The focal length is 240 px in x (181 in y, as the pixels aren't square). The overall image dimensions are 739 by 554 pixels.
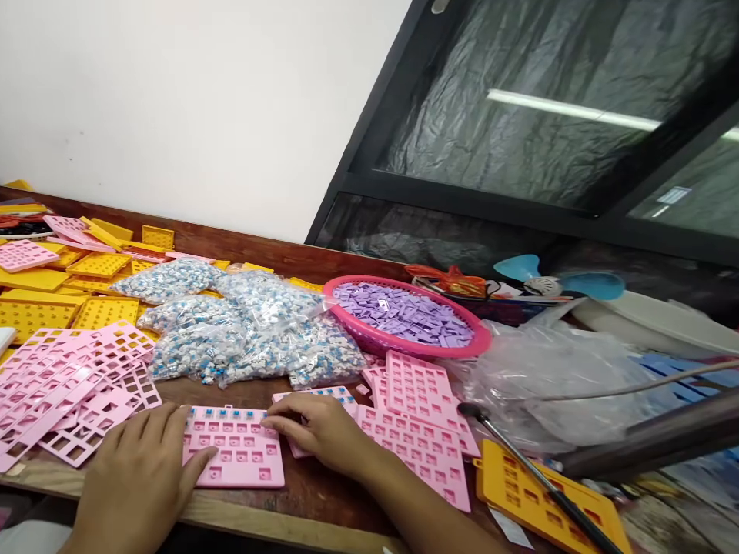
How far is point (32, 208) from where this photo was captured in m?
0.357

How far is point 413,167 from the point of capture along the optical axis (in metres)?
0.897

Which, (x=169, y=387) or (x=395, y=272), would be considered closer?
(x=169, y=387)

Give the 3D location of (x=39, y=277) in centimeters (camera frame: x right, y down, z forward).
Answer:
(-65.1, -0.1, 27.5)

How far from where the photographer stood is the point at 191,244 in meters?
0.643

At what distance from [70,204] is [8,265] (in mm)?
388

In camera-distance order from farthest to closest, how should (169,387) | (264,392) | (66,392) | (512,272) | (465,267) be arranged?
(465,267) > (512,272) > (264,392) > (169,387) > (66,392)

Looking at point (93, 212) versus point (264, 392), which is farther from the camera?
point (93, 212)

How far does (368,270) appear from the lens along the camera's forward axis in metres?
0.904

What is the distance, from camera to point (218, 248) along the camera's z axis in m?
0.676

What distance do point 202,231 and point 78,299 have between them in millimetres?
424

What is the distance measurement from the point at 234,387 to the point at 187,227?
2.015ft

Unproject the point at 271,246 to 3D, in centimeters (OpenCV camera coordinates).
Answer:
(-28.4, -13.0, 71.9)

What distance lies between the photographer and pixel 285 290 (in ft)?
1.714

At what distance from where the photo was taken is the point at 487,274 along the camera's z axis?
47.82 inches

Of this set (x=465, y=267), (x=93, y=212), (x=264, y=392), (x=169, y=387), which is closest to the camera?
(x=169, y=387)

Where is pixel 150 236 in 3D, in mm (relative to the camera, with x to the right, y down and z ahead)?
(-664, -180, 587)

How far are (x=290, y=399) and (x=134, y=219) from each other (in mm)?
798

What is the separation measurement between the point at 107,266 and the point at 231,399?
52.2 cm

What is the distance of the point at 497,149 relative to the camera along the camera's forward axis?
36.75 inches

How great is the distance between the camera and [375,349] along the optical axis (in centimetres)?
56.2

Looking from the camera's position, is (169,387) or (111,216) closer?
(169,387)

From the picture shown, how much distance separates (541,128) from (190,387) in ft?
3.861
